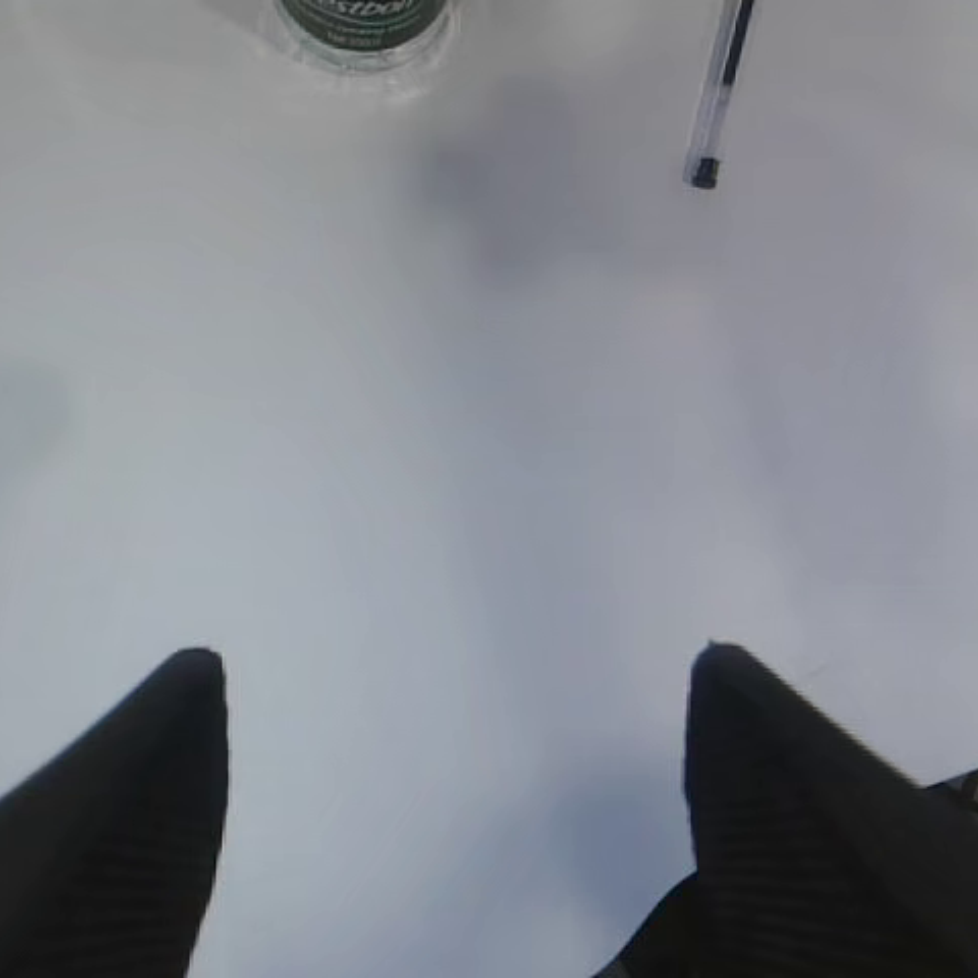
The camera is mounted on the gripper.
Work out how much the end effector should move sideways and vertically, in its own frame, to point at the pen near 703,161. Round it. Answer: Right 9 centimeters, then up 4 centimeters.
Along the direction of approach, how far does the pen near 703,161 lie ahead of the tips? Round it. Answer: 27 centimeters.
